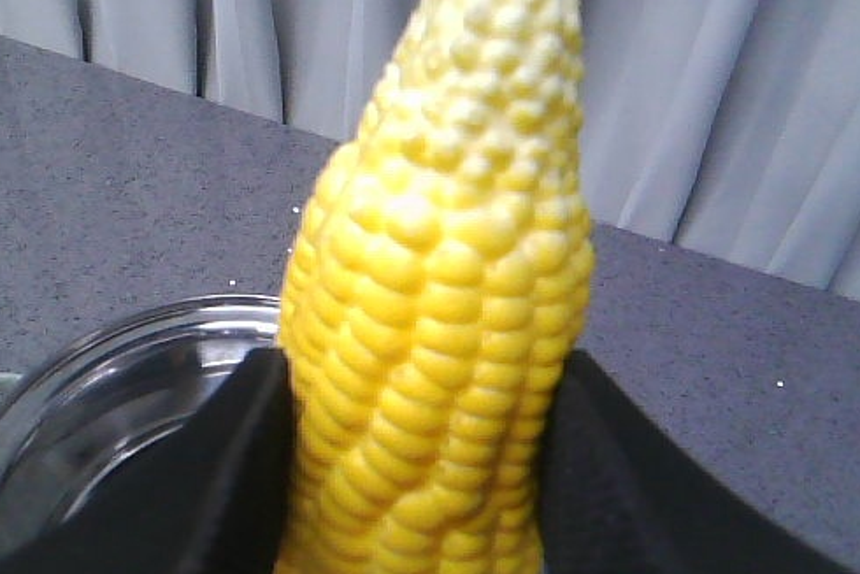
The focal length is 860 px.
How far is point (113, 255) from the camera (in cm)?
64.8
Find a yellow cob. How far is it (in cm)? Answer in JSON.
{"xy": [434, 297], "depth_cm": 9.8}
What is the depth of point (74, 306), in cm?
61.0
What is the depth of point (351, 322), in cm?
10.2
